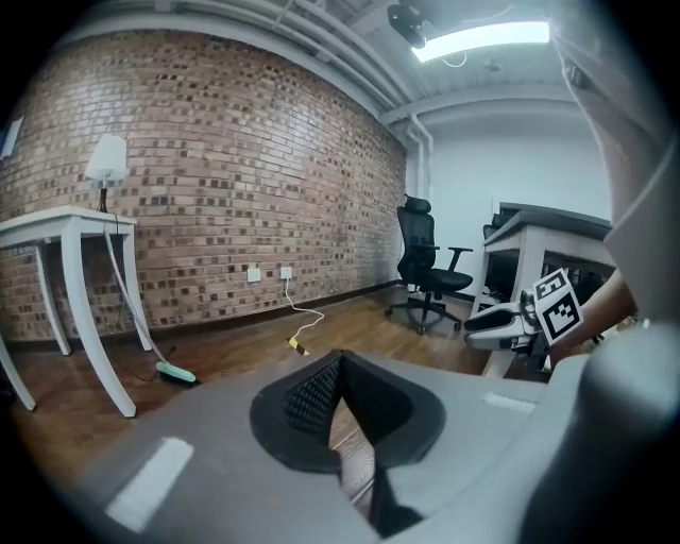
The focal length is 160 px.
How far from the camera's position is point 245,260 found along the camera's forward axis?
39.67 inches

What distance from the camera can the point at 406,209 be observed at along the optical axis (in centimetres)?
138.0

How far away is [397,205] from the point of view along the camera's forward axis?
2.238m

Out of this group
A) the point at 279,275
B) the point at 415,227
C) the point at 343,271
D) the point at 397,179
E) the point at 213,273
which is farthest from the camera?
the point at 397,179

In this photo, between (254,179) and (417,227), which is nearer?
(254,179)

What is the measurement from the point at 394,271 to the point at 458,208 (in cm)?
131.7

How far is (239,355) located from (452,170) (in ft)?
9.997

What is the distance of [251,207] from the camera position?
96.5cm

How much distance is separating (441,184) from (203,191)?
2.690 meters

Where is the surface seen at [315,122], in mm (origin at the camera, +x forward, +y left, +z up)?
(1113, 214, 1321)

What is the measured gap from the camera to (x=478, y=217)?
1.650 metres

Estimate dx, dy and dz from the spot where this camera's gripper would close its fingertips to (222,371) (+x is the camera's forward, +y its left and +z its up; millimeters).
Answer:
(502, 583, -443)

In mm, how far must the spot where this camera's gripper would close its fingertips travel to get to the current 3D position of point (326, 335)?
1035

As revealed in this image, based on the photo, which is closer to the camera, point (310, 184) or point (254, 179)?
point (254, 179)

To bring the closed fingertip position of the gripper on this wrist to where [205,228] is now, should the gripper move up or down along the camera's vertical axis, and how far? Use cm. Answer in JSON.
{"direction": "up", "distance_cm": 31.1}

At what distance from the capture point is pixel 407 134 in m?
1.752

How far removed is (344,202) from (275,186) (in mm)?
710

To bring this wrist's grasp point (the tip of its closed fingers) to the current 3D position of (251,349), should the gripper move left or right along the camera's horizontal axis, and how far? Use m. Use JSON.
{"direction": "left", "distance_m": 0.527}

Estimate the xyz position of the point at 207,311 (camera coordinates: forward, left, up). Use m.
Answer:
(0.865, 0.864, -0.268)

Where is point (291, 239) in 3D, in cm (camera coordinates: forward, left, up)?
(122.2, 37.4, 24.9)

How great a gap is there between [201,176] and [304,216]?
787 mm

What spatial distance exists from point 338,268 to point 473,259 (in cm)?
179.4

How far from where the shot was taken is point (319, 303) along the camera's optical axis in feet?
4.979

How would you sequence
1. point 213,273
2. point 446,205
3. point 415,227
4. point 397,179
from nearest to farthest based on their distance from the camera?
1. point 213,273
2. point 415,227
3. point 446,205
4. point 397,179

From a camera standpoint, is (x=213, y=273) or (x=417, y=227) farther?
(x=417, y=227)

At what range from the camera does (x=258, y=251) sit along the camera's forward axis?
3.476 ft

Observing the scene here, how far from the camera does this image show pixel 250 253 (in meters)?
1.018
